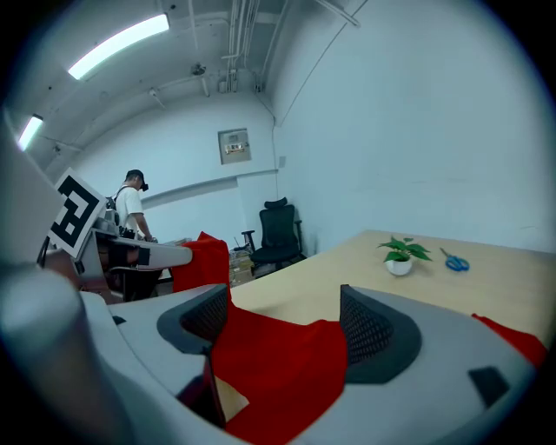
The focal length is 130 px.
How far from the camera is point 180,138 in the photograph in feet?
4.91

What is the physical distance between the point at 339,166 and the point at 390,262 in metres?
0.86

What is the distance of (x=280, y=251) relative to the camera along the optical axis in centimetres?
142.5

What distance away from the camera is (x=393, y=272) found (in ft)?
0.81

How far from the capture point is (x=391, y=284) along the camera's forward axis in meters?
0.23

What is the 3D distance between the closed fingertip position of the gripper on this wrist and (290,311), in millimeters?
189

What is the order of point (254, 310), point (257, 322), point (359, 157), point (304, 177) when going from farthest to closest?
point (304, 177), point (359, 157), point (254, 310), point (257, 322)

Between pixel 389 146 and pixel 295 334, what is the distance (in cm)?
86.7

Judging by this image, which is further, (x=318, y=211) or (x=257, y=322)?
(x=318, y=211)

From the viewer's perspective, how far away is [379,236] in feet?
1.64

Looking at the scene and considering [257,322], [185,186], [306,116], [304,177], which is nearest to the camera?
[257,322]

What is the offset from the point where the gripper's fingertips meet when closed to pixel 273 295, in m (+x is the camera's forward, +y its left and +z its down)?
(0.196, 0.009, 0.127)

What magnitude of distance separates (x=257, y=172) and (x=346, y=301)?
2.04m

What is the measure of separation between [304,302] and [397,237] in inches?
19.26

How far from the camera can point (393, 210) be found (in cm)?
59.7

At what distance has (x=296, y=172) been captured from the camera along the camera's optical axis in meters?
1.59

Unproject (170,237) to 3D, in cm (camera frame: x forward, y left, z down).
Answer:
(174.0, 173.2, 24.1)

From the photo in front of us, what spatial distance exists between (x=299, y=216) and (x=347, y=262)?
1442 mm

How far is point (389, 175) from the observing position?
0.57 meters

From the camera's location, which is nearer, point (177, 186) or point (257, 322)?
point (257, 322)

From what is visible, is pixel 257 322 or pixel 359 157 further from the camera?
pixel 359 157

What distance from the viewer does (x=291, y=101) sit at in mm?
1226

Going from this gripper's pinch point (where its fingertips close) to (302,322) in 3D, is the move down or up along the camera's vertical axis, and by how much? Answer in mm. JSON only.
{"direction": "down", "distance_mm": 132}

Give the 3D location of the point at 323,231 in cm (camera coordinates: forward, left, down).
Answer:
(133.6, -46.0, 9.5)

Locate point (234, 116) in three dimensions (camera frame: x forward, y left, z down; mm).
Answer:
(1669, 697, -1664)

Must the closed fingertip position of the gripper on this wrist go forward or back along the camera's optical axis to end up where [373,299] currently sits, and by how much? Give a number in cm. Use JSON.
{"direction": "back", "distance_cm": 5.2}

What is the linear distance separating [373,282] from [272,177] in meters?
1.94
